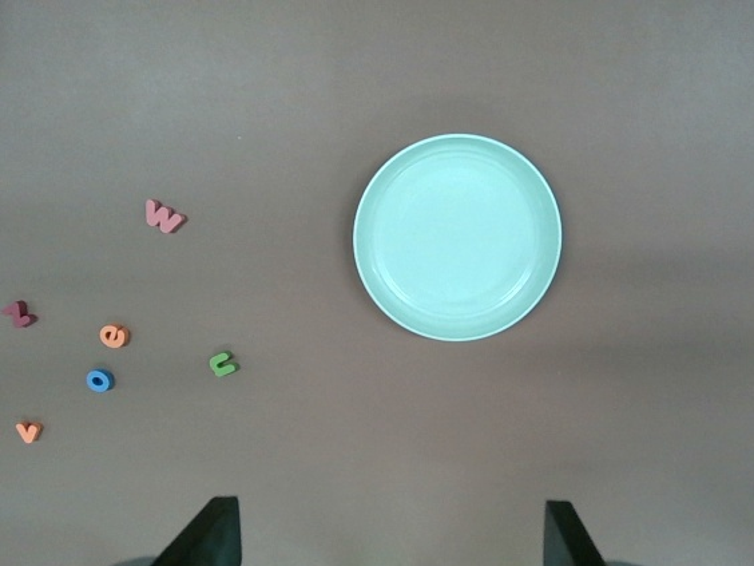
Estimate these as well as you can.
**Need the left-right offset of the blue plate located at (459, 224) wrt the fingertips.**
Right by 1.6 in.

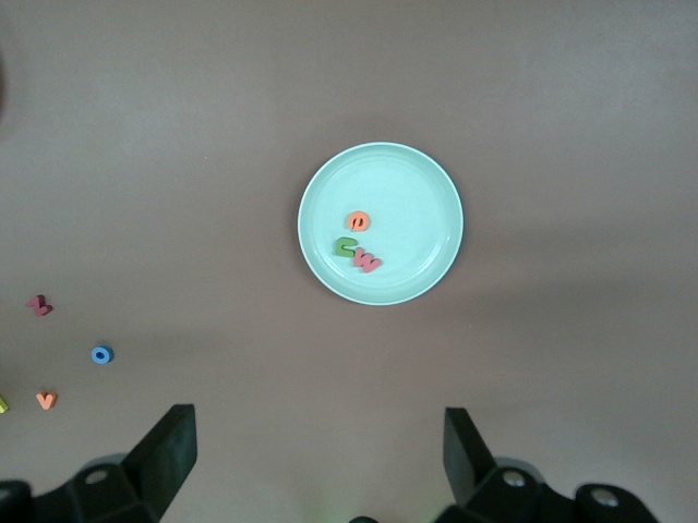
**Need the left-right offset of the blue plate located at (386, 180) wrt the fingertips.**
Right by 2.2 in.

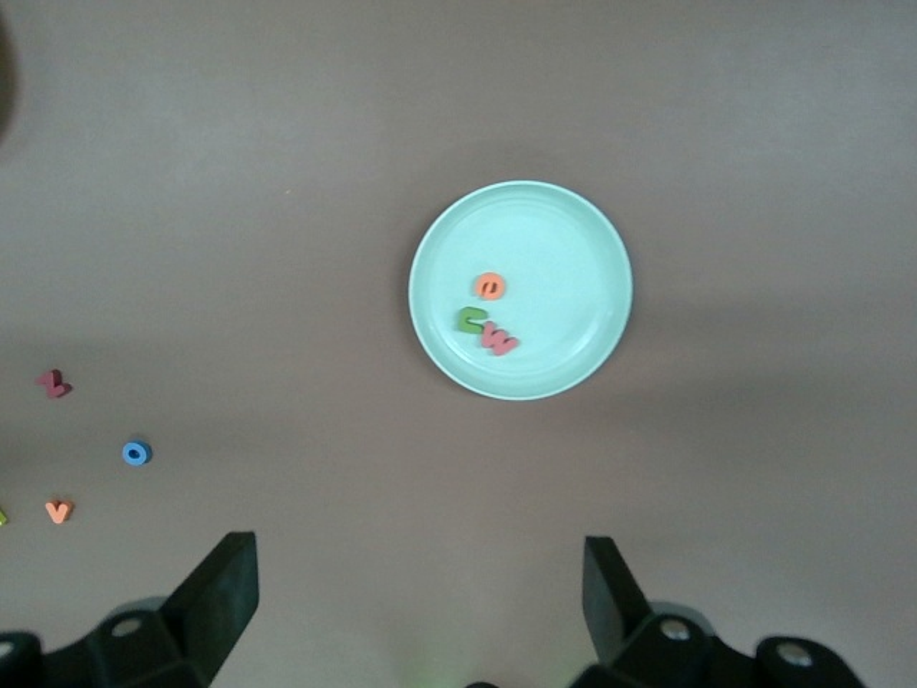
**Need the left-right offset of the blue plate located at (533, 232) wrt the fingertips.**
Right by 3.1 in.

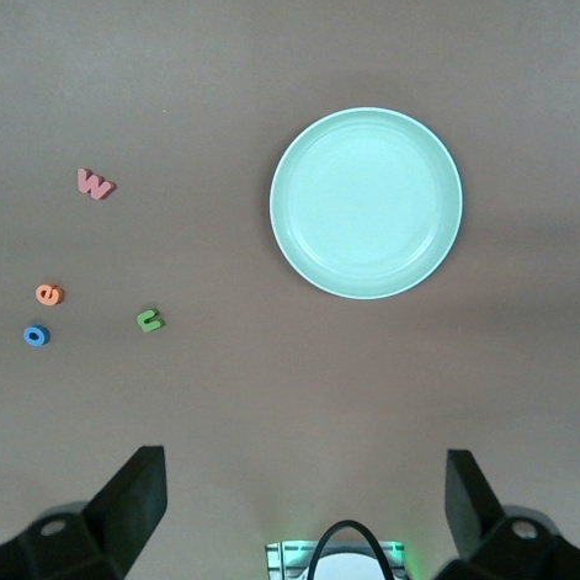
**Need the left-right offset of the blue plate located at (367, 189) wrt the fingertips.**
Right by 1.6 in.

